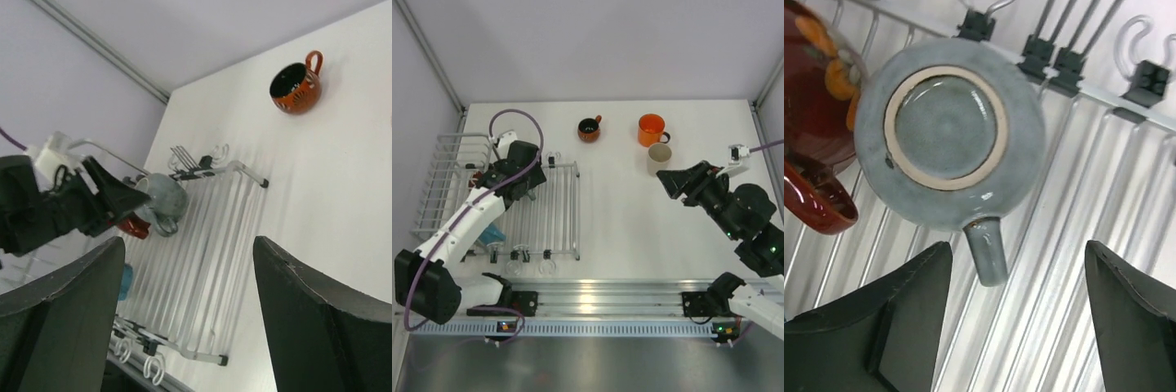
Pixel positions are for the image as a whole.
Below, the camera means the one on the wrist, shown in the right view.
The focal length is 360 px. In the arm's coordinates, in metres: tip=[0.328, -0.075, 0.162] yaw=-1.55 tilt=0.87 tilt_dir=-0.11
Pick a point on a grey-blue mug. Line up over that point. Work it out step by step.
Grey-blue mug: at (950, 134)
Going straight down, the gripper lands at: (1007, 241)
Offset right in the image ≈ -0.028 m
Offset up in the image ≈ 0.050 m
Image right, in the arm's axes = (cos(yaw), sin(yaw)) = (cos(-1.55), sin(-1.55)) = (0.021, -1.000)
Image up, in the arm's axes = (-sin(yaw), cos(yaw)) = (1.000, 0.021)
Move = offset right · image right + offset up · image up = -0.028 · (0.021, -1.000) + 0.050 · (1.000, 0.021) = (0.049, 0.029) m
New position = tip + move = (0.328, -0.075) + (0.049, 0.029) = (0.377, -0.046) m
Distance to move = √(0.049² + 0.029²) = 0.057 m
Lined up before the move (within 0.02 m)? 0.057 ≥ 0.02, so no
